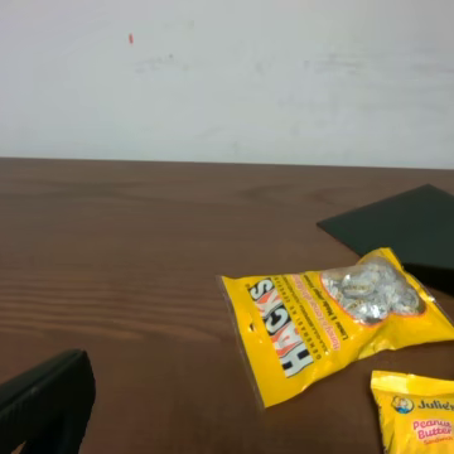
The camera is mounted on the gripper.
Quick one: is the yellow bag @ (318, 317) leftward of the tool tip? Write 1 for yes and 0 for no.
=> 0
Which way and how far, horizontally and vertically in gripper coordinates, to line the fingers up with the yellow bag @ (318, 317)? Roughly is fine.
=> 1 inch to the right, 5 inches down.
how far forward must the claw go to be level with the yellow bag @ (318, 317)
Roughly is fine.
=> 7 inches.
